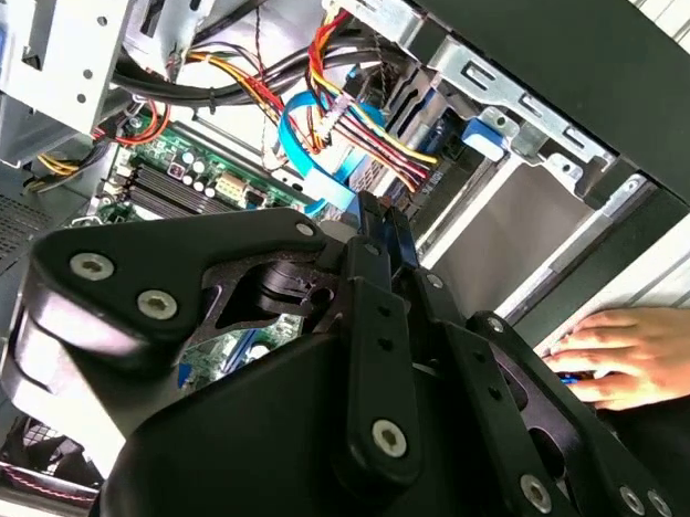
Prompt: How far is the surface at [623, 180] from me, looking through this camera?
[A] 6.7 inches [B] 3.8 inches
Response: A

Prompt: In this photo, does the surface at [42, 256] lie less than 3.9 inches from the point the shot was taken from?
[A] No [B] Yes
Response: B

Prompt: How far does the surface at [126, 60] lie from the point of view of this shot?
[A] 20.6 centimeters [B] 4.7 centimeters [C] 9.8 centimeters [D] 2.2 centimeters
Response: A

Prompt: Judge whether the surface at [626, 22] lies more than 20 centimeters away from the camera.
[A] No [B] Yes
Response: A

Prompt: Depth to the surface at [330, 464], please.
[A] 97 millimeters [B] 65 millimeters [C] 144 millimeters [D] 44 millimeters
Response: B

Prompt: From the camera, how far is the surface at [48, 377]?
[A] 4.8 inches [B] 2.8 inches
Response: B

